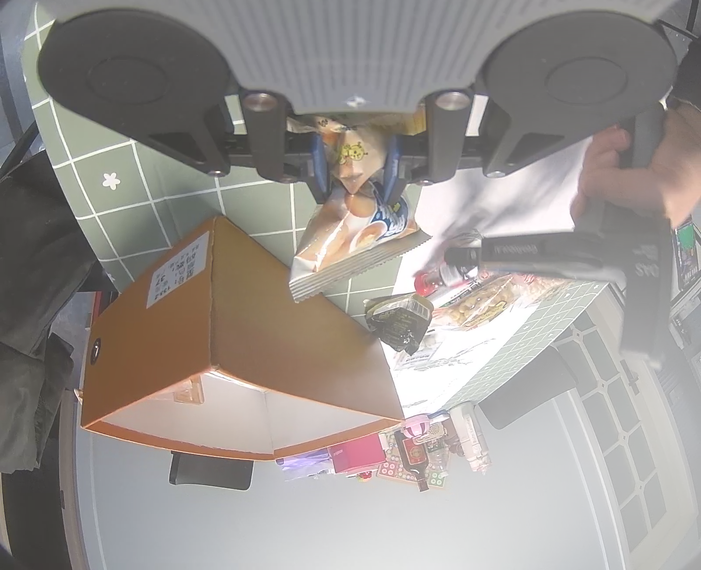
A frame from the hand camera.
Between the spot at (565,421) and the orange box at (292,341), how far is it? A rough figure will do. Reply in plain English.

Around 152cm.

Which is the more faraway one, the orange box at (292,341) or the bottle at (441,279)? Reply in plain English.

The bottle.

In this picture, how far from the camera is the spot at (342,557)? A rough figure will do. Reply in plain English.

Approximately 81cm.

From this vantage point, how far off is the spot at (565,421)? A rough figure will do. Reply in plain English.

It's 117cm away.

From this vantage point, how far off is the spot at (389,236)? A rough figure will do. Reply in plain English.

15cm from the camera.

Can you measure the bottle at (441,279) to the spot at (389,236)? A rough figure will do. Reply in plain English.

Around 17cm.

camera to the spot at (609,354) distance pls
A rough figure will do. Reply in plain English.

I'd say 154cm.

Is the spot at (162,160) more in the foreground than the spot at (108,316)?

Yes.

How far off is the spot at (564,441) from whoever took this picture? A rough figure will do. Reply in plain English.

Depth: 111cm.

